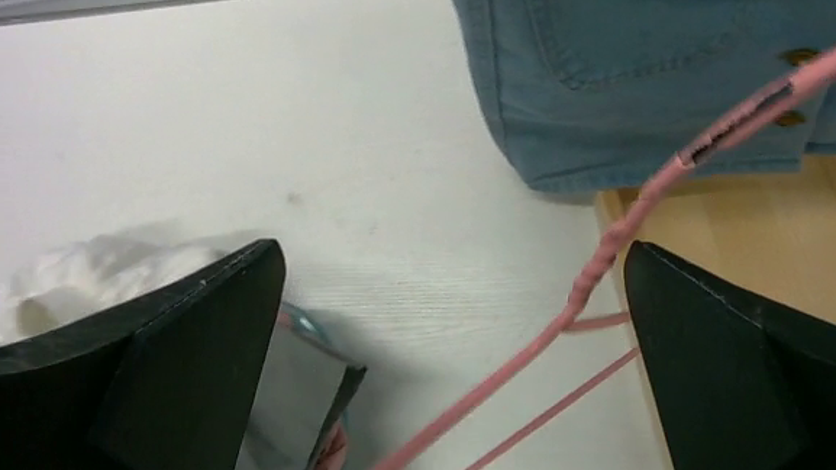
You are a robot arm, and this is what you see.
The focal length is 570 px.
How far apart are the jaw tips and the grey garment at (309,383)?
roughly 29.3 centimetres
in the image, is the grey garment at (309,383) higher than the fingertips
no
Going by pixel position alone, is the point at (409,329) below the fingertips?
yes
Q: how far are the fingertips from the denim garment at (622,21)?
roughly 23.9 centimetres
